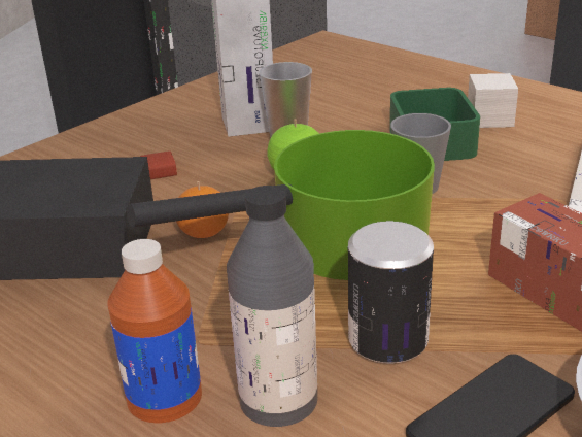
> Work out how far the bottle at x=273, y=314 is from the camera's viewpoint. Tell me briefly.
Estimated at 0.620 m.
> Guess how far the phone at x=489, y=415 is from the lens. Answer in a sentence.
The camera is 0.666 m from the phone at x=489, y=415.
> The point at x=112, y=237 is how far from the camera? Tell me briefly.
Somewhere near 0.852 m.
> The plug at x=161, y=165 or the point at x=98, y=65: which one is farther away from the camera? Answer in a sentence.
That's the point at x=98, y=65.
